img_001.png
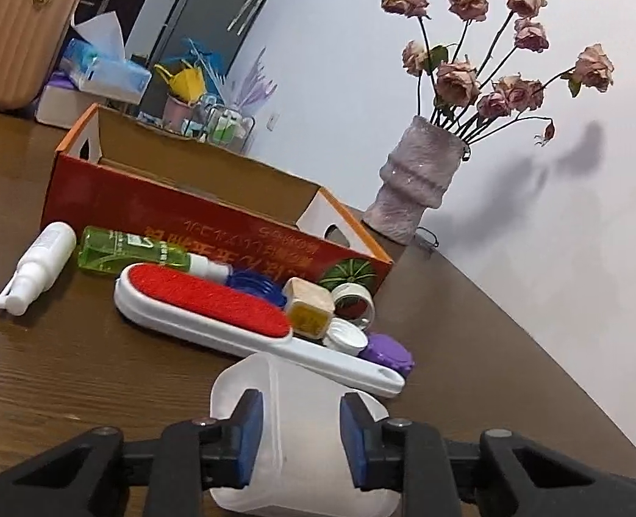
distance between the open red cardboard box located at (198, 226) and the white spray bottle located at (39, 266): 6 inches
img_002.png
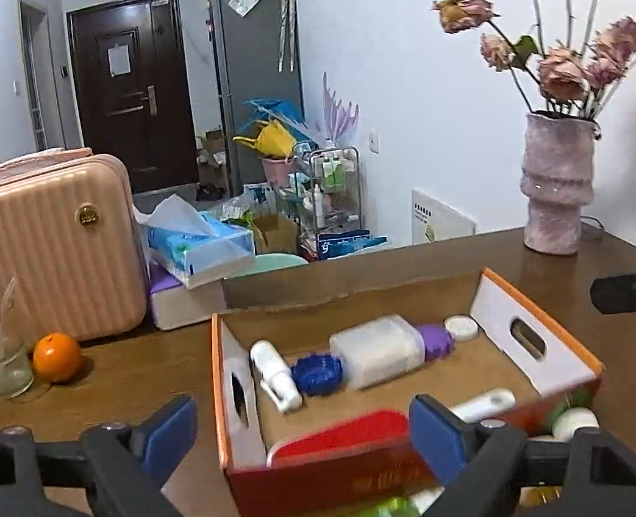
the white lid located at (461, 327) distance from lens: 21 inches
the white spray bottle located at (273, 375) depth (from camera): 18 inches
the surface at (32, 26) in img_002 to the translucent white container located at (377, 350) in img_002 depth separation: 102 inches
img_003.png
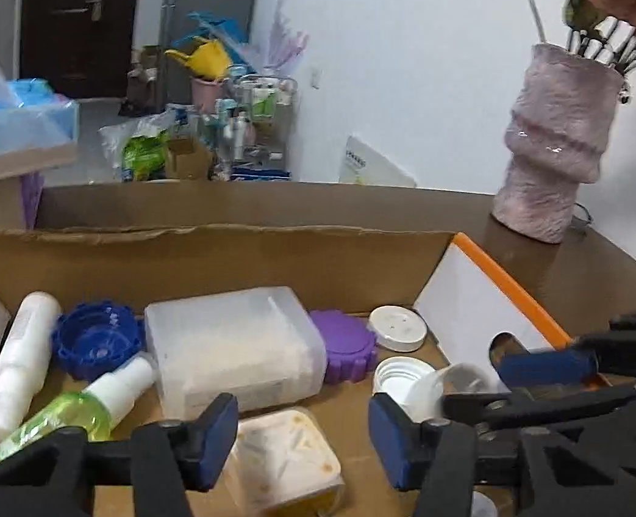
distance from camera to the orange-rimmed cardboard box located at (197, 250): 10 inches
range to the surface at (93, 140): 119 inches
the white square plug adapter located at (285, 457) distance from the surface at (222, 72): 96 inches
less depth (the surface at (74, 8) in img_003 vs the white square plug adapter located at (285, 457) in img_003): the white square plug adapter located at (285, 457) in img_003
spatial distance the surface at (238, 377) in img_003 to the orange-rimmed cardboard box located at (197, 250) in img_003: 3 inches
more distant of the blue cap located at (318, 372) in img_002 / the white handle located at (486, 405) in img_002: the blue cap
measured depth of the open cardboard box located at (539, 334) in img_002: 17 inches
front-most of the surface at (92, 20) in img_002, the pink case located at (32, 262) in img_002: the pink case located at (32, 262) in img_002
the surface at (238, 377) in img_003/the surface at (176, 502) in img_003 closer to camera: the surface at (176, 502) in img_003
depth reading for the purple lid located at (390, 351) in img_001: 16 inches
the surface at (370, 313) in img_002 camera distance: 21 inches
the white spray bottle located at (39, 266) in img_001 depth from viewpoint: 10 inches
